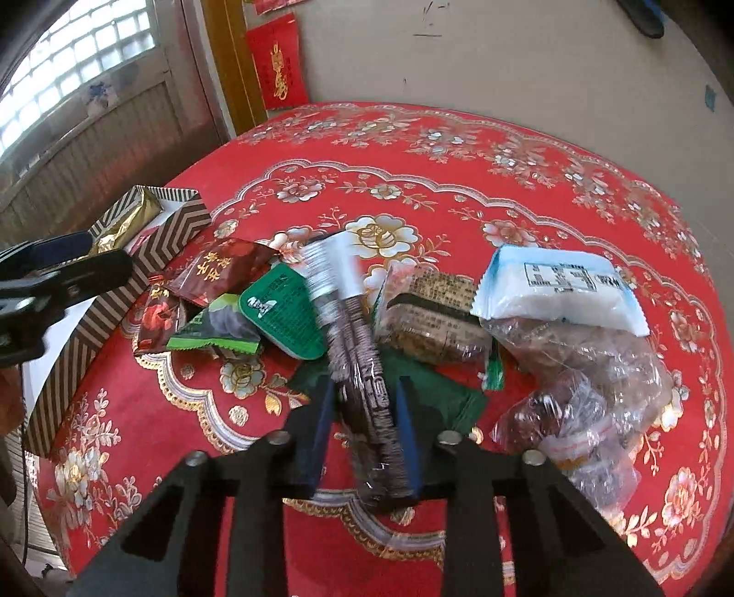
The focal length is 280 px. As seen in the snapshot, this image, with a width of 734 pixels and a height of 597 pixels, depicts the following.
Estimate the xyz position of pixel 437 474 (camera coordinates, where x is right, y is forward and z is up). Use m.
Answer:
(0.020, 0.065, -0.044)

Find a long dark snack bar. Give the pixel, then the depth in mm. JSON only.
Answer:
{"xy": [356, 349], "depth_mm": 123}

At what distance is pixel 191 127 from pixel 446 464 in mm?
787

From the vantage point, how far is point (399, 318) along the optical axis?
0.429ft

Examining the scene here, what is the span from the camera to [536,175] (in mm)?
253

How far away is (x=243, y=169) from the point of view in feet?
1.055

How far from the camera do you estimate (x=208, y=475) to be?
6.0cm

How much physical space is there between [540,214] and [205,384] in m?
0.298

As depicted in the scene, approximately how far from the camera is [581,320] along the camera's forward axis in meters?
0.097

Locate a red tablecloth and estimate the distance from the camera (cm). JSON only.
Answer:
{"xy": [459, 151], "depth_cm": 29.0}

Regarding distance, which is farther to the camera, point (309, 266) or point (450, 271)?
point (450, 271)

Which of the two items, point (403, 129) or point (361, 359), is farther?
point (403, 129)

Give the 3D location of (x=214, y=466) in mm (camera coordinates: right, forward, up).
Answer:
(-44, 66, -47)

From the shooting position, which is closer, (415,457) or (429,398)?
(415,457)

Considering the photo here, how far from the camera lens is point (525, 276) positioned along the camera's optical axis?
103 mm

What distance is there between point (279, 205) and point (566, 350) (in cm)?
25.3

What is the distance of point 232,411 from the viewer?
138 mm

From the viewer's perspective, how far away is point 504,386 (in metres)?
0.133

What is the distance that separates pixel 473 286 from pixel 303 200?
17.8cm
